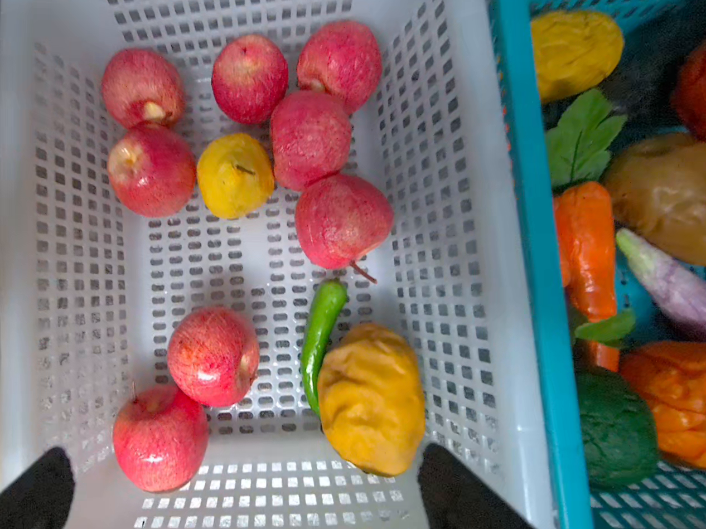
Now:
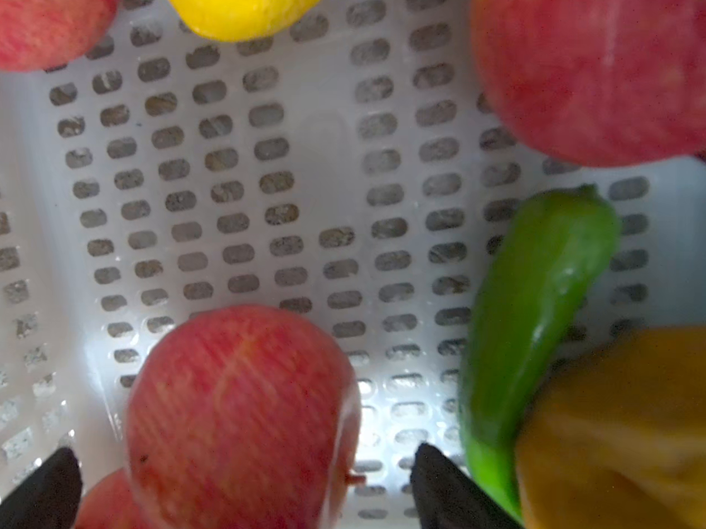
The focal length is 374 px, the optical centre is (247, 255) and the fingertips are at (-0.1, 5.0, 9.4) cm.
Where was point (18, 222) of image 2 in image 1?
[127, 270]
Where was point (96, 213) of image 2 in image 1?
[158, 272]
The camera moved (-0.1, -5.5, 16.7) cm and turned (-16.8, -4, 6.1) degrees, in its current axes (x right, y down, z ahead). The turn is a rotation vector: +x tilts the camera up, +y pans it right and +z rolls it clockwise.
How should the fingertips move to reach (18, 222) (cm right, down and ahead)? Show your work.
Same point in image 1: (127, 270)
Lens distortion: small
Without the rotation = (127, 270) rotated by (16.8, 4, -6.1) degrees = (149, 171)
Disparity in x = 149 − 18 = 131 px
Pixels from centre = 149 − 247 = -98 px
Depth = (focal length × move right − pixels from centre × move ahead) / disparity = (374 × (-0.1) − (-98) × 16.7) / 131 = (-37.4 − (-1636.6)) / 131 = 1599.2 / 131 = 12.2 cm
Right of the camera = (x − centre x) × depth / focal length = (18 − 247) × 12.2 / 374 = -7.5 cm
Down from the camera = (y − centre y) × depth / focal length = (222 − 255) × 12.2 / 374 = -1.1 cm
Offset = (right, down, depth) − fingertips = (-7.5, -1.1, 12.2) − (-0.1, 5.0, 9.4) = (-7.4, -6.1, 2.8) cm
Would the fingertips close on that exact spot? no
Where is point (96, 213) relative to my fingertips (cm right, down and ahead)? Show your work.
Same point in image 1: (158, 272)
Lens distortion: small
Without the rotation = (158, 272) rotated by (16.8, 4, -6.1) degrees = (180, 169)
Disparity in x = 180 − 96 = 84 px
Pixels from centre = 180 − 247 = -67 px
Depth = (focal length × move right − pixels from centre × move ahead) / disparity = (374 × (-0.1) − (-67) × 16.7) / 84 = (-37.4 − (-1118.9)) / 84 = 1081.5 / 84 = 12.9 cm
Right of the camera = (x − centre x) × depth / focal length = (96 − 247) × 12.9 / 374 = -5.2 cm
Down from the camera = (y − centre y) × depth / focal length = (213 − 255) × 12.9 / 374 = -1.4 cm
Offset = (right, down, depth) − fingertips = (-5.2, -1.4, 12.9) − (-0.1, 5.0, 9.4) = (-5.1, -6.4, 3.5) cm
Would the fingertips close on that exact spot? no
